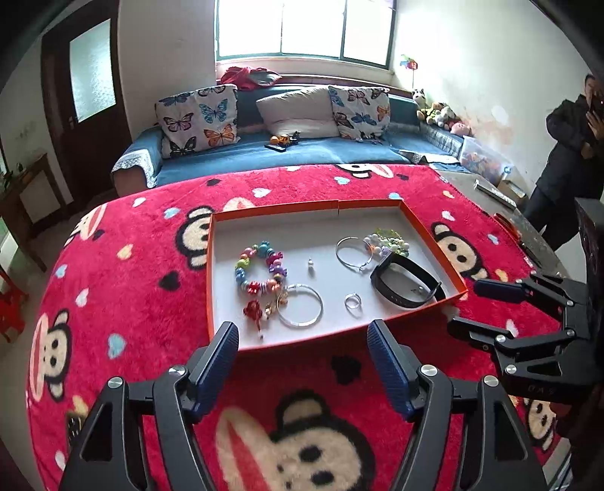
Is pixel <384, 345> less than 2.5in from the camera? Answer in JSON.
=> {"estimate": false}
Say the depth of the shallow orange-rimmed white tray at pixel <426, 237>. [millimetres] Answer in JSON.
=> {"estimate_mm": 309}
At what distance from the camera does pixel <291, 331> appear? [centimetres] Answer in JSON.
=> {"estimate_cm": 22.6}
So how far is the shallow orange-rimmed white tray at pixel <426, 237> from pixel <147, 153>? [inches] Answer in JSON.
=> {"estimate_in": 52.9}
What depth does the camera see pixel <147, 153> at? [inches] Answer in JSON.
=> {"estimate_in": 37.7}
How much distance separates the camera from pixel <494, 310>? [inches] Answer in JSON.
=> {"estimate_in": 9.8}
